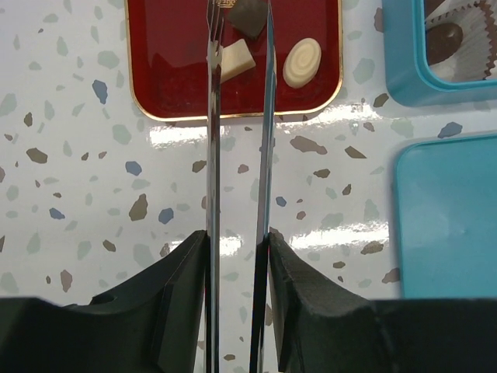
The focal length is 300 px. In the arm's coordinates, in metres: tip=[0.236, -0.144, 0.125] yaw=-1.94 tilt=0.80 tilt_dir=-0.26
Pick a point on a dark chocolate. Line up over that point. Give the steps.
Dark chocolate: at (247, 15)
Spot straight below the gripper: (255, 211)
Error right in the image ≈ -0.005 m
Error up in the image ≈ 0.152 m
Image right, in the arm's axes = (cos(yaw), sin(yaw)) = (cos(-1.94), sin(-1.94)) = (-0.361, -0.933)
Image up, in the arm's axes = (-sin(yaw), cos(yaw)) = (0.933, -0.361)
Move = error right · image right + error up · image up = -0.005 · (-0.361, -0.933) + 0.152 · (0.933, -0.361) = (0.144, -0.050) m
Target = tip + move = (0.236, -0.144) + (0.144, -0.050) = (0.380, -0.194) m
Distance to move = √(0.144² + (-0.050)²) = 0.152 m
Lined up already (within 0.02 m)? 0.152 ≥ 0.02, so no
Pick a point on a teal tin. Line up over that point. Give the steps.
Teal tin: at (413, 85)
Spot straight below the gripper: (255, 211)
Error right in the image ≈ 0.112 m
Error up in the image ≈ 0.094 m
Image right, in the arm's axes = (cos(yaw), sin(yaw)) = (cos(-1.94), sin(-1.94)) = (-0.361, -0.933)
Image up, in the arm's axes = (-sin(yaw), cos(yaw)) = (0.933, -0.361)
Move = error right · image right + error up · image up = 0.112 · (-0.361, -0.933) + 0.094 · (0.933, -0.361) = (0.047, -0.138) m
Target = tip + move = (0.236, -0.144) + (0.047, -0.138) = (0.283, -0.282) m
Distance to move = √(0.047² + (-0.138)²) = 0.146 m
Lined up already (within 0.02 m)? 0.146 ≥ 0.02, so no
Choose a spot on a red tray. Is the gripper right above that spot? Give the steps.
Red tray: at (168, 29)
Spot straight below the gripper: (255, 211)
Error right in the image ≈ -0.076 m
Error up in the image ≈ 0.154 m
Image right, in the arm's axes = (cos(yaw), sin(yaw)) = (cos(-1.94), sin(-1.94)) = (-0.361, -0.933)
Image up, in the arm's axes = (-sin(yaw), cos(yaw)) = (0.933, -0.361)
Move = error right · image right + error up · image up = -0.076 · (-0.361, -0.933) + 0.154 · (0.933, -0.361) = (0.171, 0.015) m
Target = tip + move = (0.236, -0.144) + (0.171, 0.015) = (0.407, -0.129) m
Distance to move = √(0.171² + 0.015²) = 0.172 m
Lined up (within 0.02 m)? 0.172 ≥ 0.02, so no
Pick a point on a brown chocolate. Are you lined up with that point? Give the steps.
Brown chocolate: at (444, 38)
Spot straight below the gripper: (255, 211)
Error right in the image ≈ 0.140 m
Error up in the image ≈ 0.132 m
Image right, in the arm's axes = (cos(yaw), sin(yaw)) = (cos(-1.94), sin(-1.94)) = (-0.361, -0.933)
Image up, in the arm's axes = (-sin(yaw), cos(yaw)) = (0.933, -0.361)
Move = error right · image right + error up · image up = 0.140 · (-0.361, -0.933) + 0.132 · (0.933, -0.361) = (0.073, -0.178) m
Target = tip + move = (0.236, -0.144) + (0.073, -0.178) = (0.309, -0.322) m
Distance to move = √(0.073² + (-0.178)²) = 0.192 m
Lined up (within 0.02 m)? 0.192 ≥ 0.02, so no
